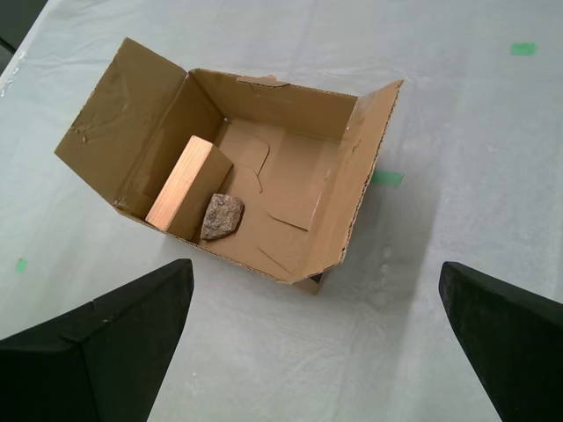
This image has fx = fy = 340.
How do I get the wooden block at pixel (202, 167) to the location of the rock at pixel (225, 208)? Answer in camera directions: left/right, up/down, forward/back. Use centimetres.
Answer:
Right: 2.6cm; down: 5.2cm; forward: 1.4cm.
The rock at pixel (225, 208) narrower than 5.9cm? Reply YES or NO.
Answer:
YES.
